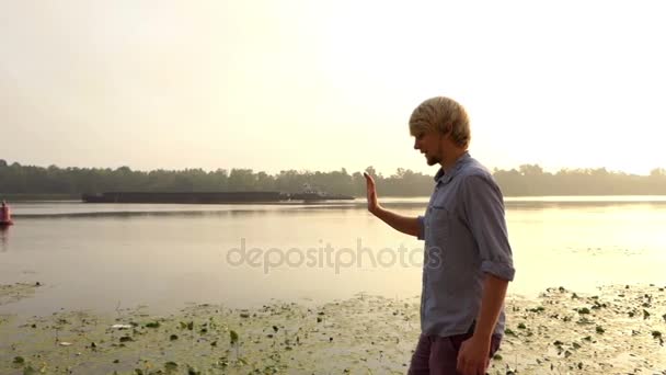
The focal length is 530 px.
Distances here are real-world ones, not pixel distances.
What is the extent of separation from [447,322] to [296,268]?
577 inches

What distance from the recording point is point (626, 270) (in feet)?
57.7

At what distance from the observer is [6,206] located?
1393 inches

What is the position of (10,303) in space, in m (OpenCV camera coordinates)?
(-6.98, 2.50, 11.44)

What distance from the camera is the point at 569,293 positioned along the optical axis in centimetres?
1312

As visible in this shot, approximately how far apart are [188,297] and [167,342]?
4063 mm

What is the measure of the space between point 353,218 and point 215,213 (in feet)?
73.3

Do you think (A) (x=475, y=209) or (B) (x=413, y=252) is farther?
(B) (x=413, y=252)

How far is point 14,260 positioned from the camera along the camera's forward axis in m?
18.8

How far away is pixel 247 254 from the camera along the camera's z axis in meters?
20.6

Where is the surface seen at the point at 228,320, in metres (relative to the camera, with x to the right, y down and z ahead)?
(-1.97, 2.51, 9.98)

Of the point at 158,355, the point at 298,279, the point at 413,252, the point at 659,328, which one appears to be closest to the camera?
the point at 158,355

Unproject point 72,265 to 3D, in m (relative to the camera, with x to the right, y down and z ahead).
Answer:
(-8.72, 2.63, 17.73)

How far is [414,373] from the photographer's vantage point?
3230 mm

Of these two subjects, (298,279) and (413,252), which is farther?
(413,252)

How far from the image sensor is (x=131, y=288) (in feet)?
44.0

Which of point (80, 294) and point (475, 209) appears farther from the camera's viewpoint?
point (80, 294)

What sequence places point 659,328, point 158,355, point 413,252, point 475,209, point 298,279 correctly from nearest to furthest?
point 475,209
point 158,355
point 659,328
point 298,279
point 413,252

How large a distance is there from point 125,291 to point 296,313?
5004mm

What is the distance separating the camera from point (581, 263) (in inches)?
738

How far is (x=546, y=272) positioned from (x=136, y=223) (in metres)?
32.9

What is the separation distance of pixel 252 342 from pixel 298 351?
34.6 inches

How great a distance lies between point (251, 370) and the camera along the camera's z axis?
22.9ft
